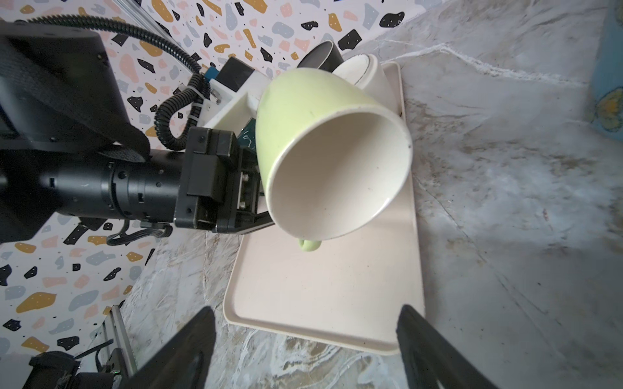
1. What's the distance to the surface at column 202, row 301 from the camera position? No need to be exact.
It's 38 centimetres away.
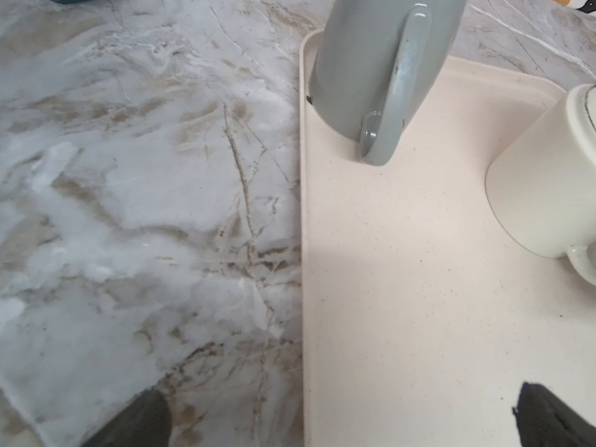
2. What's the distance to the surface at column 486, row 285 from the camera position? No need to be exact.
It's 21 centimetres away.
